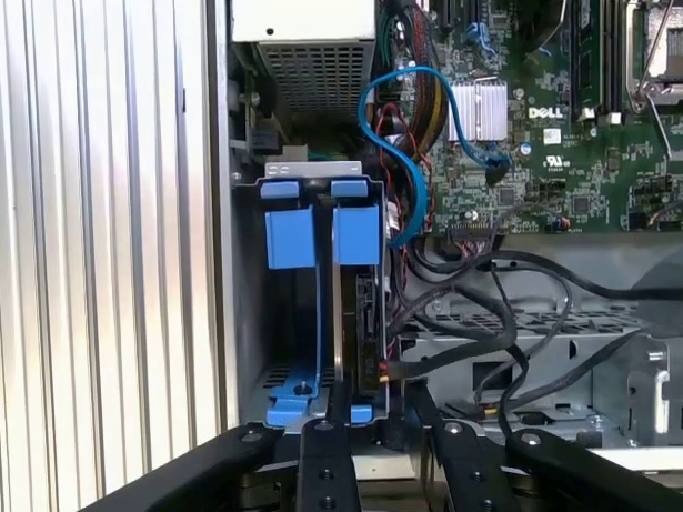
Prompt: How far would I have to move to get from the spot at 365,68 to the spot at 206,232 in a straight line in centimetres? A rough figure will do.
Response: About 19 cm.

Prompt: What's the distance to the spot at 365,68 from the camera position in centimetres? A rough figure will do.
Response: About 22 cm.

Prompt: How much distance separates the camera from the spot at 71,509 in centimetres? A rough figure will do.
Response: About 34 cm.

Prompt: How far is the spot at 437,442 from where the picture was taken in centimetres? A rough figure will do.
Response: About 11 cm.

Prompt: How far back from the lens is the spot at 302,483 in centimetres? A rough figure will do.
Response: About 9 cm.

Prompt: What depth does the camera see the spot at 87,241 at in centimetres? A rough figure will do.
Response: About 34 cm.

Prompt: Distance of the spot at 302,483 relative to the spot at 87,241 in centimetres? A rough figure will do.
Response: About 33 cm.

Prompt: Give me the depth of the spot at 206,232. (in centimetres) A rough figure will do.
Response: About 35 cm.

